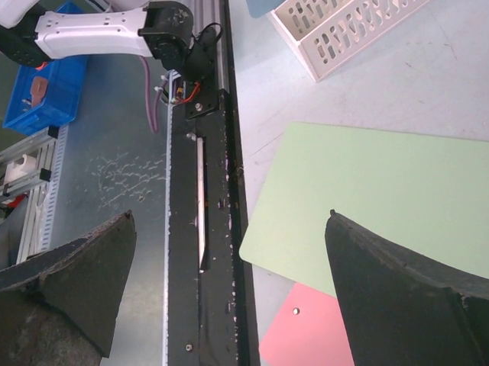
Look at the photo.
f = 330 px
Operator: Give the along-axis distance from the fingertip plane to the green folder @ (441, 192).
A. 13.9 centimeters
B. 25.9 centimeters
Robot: A
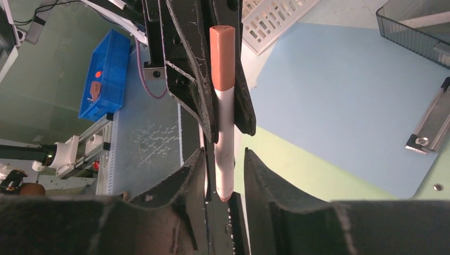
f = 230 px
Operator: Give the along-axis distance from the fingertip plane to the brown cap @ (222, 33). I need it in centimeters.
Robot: 2.1 centimeters
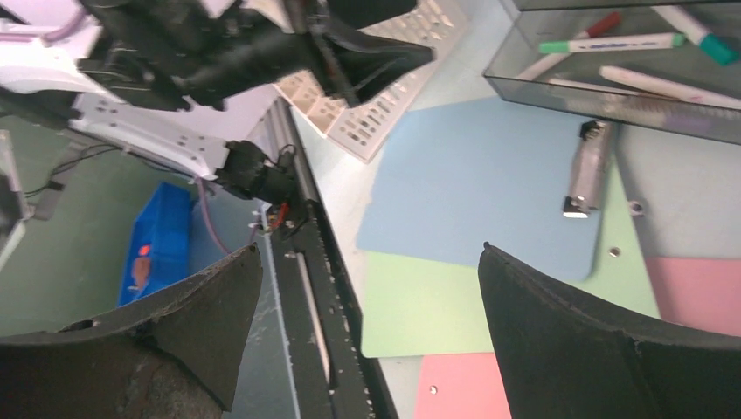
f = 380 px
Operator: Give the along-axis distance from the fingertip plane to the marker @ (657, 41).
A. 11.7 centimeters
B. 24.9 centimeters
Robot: B
